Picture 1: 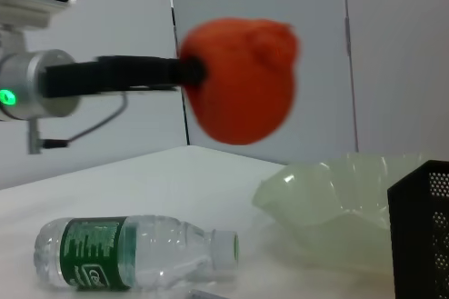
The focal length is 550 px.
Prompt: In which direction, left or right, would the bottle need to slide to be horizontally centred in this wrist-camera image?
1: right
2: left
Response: 1

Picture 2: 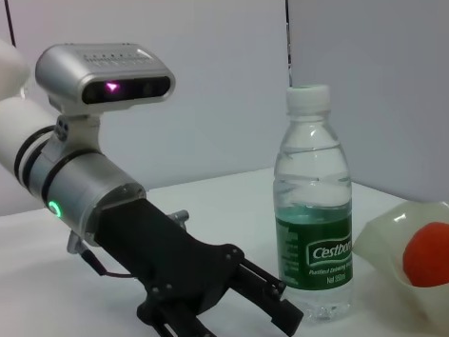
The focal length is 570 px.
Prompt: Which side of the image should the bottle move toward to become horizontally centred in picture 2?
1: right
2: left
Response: 2

